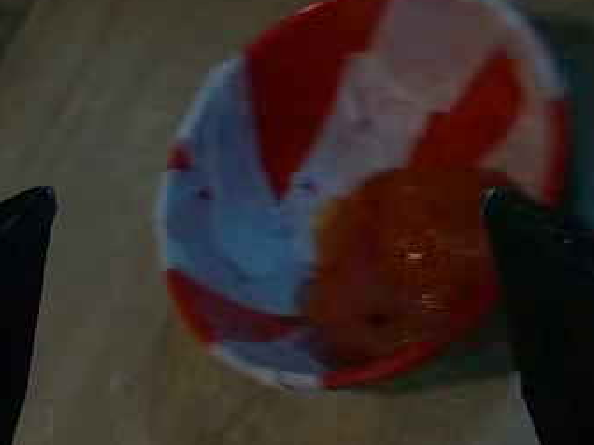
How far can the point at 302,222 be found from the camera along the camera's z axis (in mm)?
258

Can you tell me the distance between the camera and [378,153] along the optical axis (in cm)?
25.5

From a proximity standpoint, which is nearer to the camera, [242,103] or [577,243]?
[577,243]

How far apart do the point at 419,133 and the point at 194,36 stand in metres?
0.168

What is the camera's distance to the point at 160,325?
0.978ft

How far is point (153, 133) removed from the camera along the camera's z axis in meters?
0.355

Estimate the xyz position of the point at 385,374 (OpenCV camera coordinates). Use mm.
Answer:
(19, 33, 166)

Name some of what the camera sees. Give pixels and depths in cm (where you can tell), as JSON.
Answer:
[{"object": "round red-orange fruit", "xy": [405, 257], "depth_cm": 20.1}, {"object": "bowl", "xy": [366, 179]}]

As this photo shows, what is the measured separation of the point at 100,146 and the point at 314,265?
0.196 meters

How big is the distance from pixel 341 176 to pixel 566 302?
0.576ft

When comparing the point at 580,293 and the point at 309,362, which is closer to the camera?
the point at 580,293

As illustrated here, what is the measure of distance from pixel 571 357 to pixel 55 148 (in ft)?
1.199

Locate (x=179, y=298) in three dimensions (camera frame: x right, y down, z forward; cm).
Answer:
(-3.4, 2.1, 20.6)

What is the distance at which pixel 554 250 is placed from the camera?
0.293 feet

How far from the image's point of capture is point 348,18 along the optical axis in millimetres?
227

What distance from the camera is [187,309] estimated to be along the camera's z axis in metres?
0.203

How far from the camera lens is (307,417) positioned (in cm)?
24.5

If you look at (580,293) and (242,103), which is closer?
(580,293)
